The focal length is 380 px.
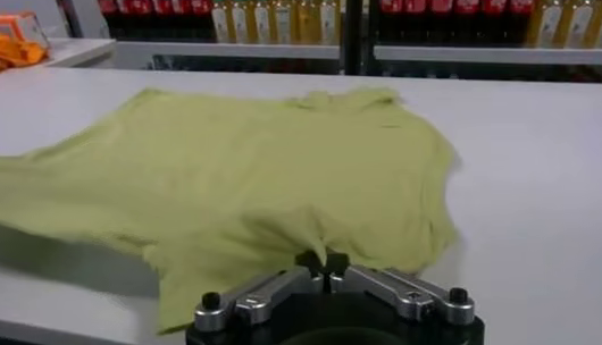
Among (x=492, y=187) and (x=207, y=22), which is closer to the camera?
(x=492, y=187)

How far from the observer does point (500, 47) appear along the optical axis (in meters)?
1.09

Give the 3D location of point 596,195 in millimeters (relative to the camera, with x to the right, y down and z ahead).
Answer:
(320, 25, 392)

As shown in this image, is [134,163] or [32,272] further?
[134,163]

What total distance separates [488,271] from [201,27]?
1246 mm

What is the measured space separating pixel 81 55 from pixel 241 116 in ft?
2.22

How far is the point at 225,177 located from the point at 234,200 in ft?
0.15

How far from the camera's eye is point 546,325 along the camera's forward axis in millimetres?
271

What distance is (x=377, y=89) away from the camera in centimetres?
63.7

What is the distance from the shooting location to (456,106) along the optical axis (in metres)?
0.59

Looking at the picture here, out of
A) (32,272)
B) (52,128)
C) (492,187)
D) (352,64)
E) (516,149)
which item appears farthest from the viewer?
(352,64)

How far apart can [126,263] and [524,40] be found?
120.9 centimetres

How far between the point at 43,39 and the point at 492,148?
1151 mm

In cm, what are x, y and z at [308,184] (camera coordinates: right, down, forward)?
(0.9, 1.4, 42.3)

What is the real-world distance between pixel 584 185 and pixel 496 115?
0.18m

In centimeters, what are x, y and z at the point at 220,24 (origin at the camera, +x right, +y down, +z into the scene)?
(-26.5, -49.2, 126.1)

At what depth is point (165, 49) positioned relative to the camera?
133.0 centimetres

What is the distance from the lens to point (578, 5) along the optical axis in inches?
39.29

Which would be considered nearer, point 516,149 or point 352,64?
point 516,149

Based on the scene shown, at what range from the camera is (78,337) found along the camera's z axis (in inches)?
11.09

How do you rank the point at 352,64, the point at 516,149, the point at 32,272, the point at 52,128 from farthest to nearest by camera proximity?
the point at 352,64, the point at 52,128, the point at 516,149, the point at 32,272

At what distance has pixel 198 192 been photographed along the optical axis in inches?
16.51

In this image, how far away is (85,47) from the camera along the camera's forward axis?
104.7 cm
